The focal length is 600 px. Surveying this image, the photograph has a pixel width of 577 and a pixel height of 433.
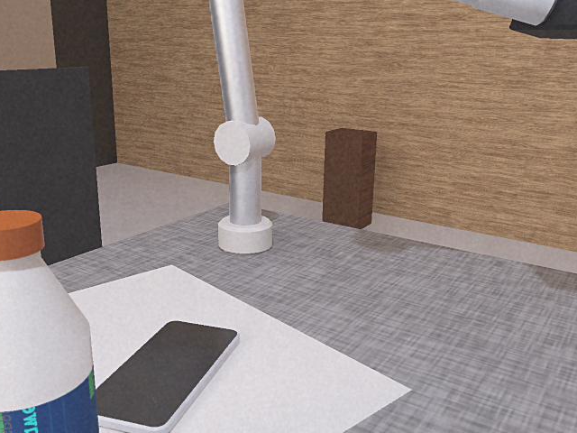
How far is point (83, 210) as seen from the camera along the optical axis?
1130mm

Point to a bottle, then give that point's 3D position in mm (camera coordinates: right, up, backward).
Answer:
(17, 338), at (-111, -50, -246)

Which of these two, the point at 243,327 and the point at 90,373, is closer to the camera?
the point at 90,373

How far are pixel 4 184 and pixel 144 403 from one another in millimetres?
695

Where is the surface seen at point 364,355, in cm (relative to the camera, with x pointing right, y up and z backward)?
(6.4, -11.8, -50.9)

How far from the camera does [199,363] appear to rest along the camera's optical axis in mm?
477

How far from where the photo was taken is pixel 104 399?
1.402 feet

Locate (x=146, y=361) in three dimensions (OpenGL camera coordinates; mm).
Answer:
(-113, -115, -478)

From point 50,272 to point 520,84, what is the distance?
2627mm

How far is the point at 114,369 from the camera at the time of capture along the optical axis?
1.577 ft

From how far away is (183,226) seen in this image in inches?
32.89

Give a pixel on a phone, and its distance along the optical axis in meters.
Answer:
(163, 377), 0.456 meters

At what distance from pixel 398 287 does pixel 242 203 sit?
0.693ft

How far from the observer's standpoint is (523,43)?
2535 mm

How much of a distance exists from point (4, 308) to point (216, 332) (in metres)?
0.292

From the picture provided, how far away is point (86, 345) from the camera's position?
0.271 m

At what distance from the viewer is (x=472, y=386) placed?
0.468m

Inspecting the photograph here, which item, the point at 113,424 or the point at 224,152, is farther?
the point at 224,152
